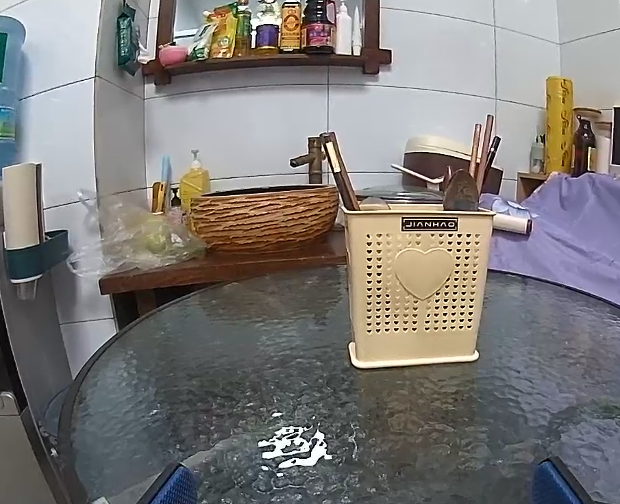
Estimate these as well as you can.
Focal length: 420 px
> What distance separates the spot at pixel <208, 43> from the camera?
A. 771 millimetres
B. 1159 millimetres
B
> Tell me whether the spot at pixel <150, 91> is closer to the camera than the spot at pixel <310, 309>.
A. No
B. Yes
A
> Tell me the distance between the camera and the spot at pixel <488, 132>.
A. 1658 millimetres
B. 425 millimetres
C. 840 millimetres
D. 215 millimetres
B
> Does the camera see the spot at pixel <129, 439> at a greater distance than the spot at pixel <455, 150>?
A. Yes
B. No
B
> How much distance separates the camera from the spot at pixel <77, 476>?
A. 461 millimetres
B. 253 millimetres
B
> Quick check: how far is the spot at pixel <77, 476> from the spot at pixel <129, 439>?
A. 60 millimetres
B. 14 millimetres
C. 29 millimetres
A
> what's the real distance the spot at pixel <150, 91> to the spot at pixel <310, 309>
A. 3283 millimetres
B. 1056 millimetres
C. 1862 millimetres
B
